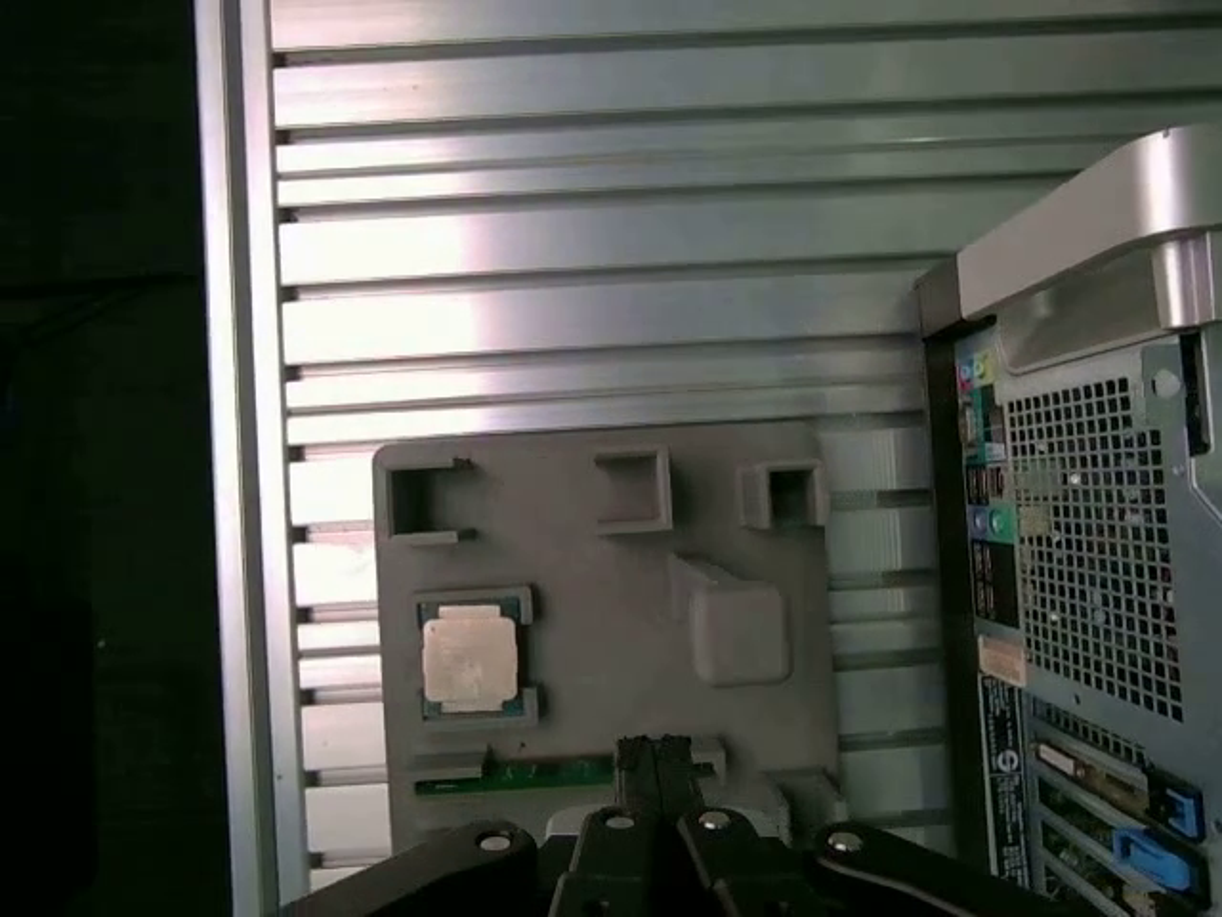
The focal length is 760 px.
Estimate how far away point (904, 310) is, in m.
0.379
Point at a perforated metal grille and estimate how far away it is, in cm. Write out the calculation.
Location: (1083, 463)
Edges: (1080, 387), (1105, 690)
Apparent span = √((1105 − 1080)² + (690 − 387)²) = 304 px
Physical span ≈ 10.9 cm
Distance = focal length × physical span / apparent span = 760 × 10.9 / 304 = 27.2 cm
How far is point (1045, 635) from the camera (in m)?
0.305
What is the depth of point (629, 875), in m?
0.094
